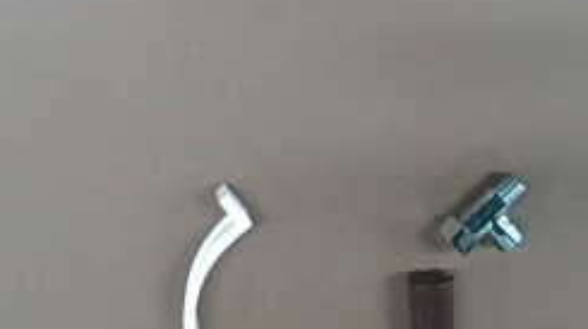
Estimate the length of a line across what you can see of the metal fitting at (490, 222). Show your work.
True size ≈ 5.6 cm
Edges: (461, 252), (524, 189)
Size in the image = √((524 − 461)² + (252 − 189)²) = 89 px
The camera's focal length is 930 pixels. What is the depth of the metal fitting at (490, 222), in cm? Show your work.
Depth = focal length × true size ÷ size in the image = 930 × 5.6 ÷ 89 = 58.5 cm
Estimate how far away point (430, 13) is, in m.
0.585
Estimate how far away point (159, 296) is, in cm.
60.4
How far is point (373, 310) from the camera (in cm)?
61.1
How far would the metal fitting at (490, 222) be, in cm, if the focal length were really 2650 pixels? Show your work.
Depth = focal length × true size ÷ size in the image = 2650 × 5.6 ÷ 89 = 166.7 cm
